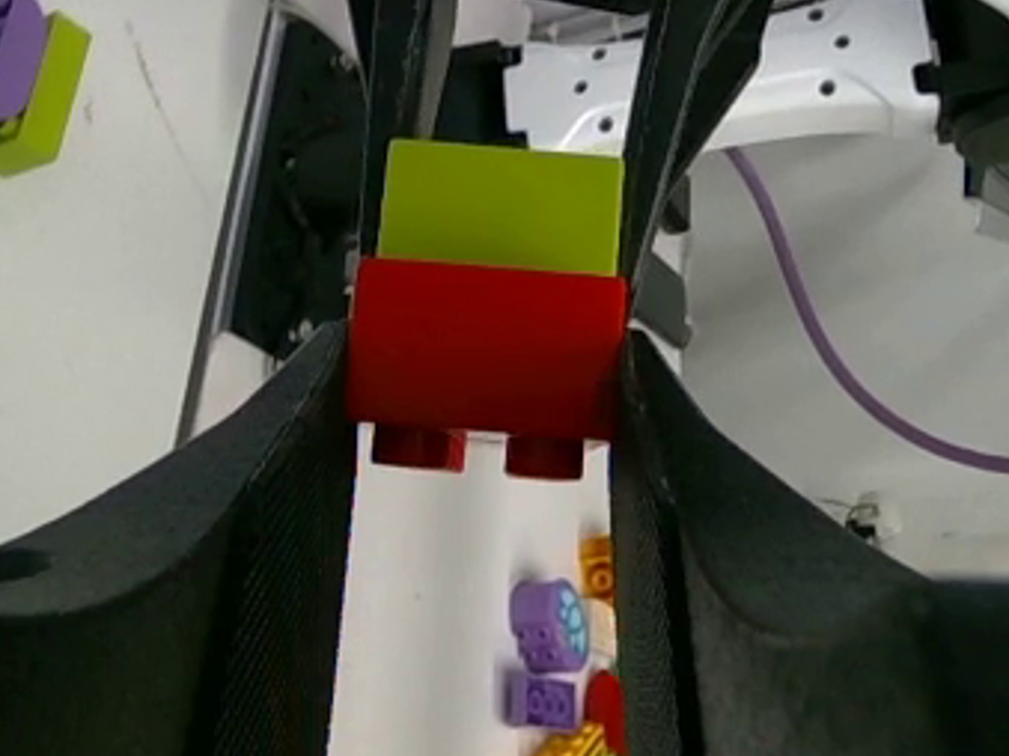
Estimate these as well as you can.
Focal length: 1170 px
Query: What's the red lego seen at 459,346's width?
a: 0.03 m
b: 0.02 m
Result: b
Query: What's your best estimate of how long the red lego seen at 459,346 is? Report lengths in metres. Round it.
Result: 0.03 m
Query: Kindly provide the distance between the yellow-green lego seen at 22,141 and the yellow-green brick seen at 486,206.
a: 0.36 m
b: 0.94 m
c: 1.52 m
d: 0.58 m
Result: a
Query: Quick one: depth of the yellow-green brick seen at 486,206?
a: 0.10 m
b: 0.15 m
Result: b
